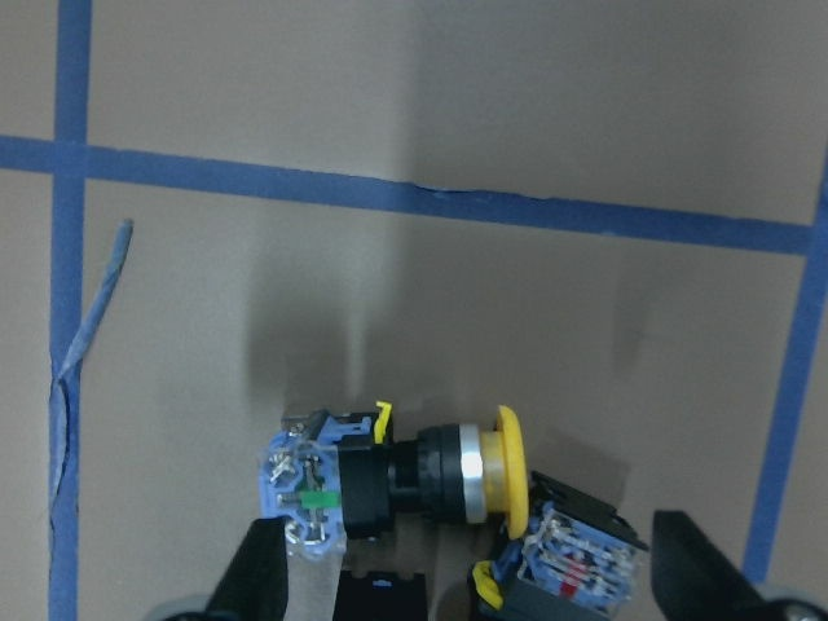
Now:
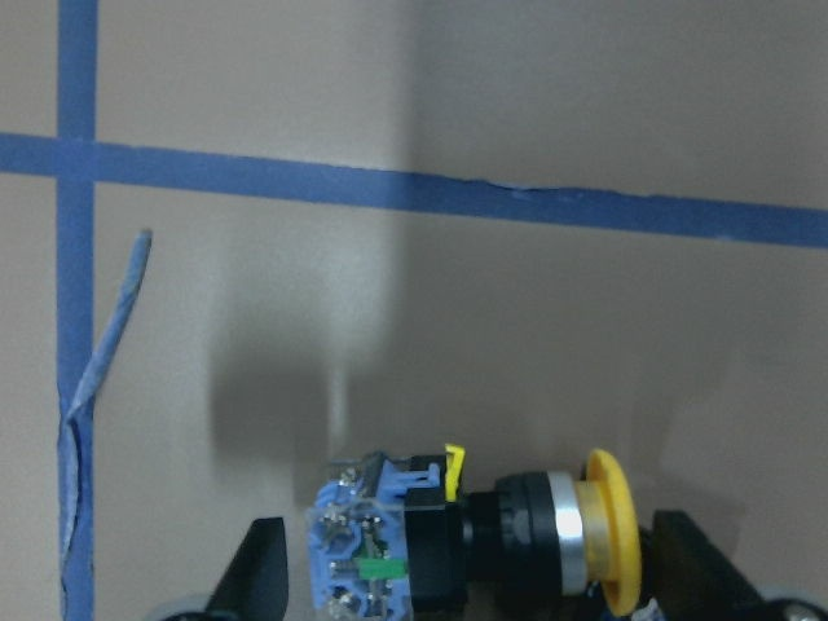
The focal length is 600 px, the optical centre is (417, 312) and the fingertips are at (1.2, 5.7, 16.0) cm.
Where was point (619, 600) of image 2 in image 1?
[511, 527]
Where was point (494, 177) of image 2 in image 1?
[420, 181]
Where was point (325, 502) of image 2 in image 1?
[275, 446]
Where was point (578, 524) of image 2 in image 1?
[480, 464]
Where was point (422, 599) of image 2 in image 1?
[351, 525]
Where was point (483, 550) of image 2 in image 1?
[403, 486]
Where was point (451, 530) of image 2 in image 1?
[375, 468]
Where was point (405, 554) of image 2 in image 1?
[339, 487]
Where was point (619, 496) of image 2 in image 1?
[512, 441]
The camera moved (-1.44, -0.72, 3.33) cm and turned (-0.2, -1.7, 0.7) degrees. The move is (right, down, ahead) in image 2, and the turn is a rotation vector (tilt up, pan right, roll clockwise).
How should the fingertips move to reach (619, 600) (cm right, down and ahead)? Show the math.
Same point in image 1: (511, 527)
Lens distortion: small
With the camera's turn undone = (511, 527) rotated by (0.2, 1.7, -0.7) degrees = (532, 524)
Shift in x = 532 − 619 = -87 px
Pixels from centre = 532 − 417 = 115 px
Depth = (focal length × move right − pixels from centre × move ahead) ÷ shift = (600 × (-1.44) − 115 × 3.33) ÷ (-87) = (-864 − 382.95) ÷ (-87) = -1246.95 ÷ (-87) = 14.3 cm
Right of the camera = (x − centre x) × depth ÷ focal length = (619 − 417) × 14.3 ÷ 600 = 4.8 cm
Down from the camera = (y − centre y) × depth ÷ focal length = (600 − 312) × 14.3 ÷ 600 = 6.9 cm
From the fingertips = (right, down, depth) − fingertips = (4.8, 6.9, 14.3) − (1.2, 5.7, 16.0) = (3.6, 1.2, -1.7) cm
Would closing now pinch that exact spot? maybe
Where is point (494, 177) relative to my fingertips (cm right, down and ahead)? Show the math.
Same point in image 1: (420, 181)
Lens distortion: small
With the camera's turn undone = (420, 181) rotated by (0.2, 1.7, -0.7) degrees = (436, 179)
Shift in x = 436 − 494 = -58 px
Pixels from centre = 436 − 417 = 19 px
Depth = (focal length × move right − pixels from centre × move ahead) ÷ shift = (600 × (-1.44) − 19 × 3.33) ÷ (-58) = (-864 − 63.27) ÷ (-58) = -927.27 ÷ (-58) = 16.0 cm
Right of the camera = (x − centre x) × depth ÷ focal length = (494 − 417) × 16.0 ÷ 600 = 2.1 cm
Down from the camera = (y − centre y) × depth ÷ focal length = (177 − 312) × 16.0 ÷ 600 = -3.6 cm
From the fingertips = (right, down, depth) − fingertips = (2.1, -3.6, 16.0) − (1.2, 5.7, 16.0) = (0.9, -9.3, 0.0) cm
Would closing now pinch that exact spot? no
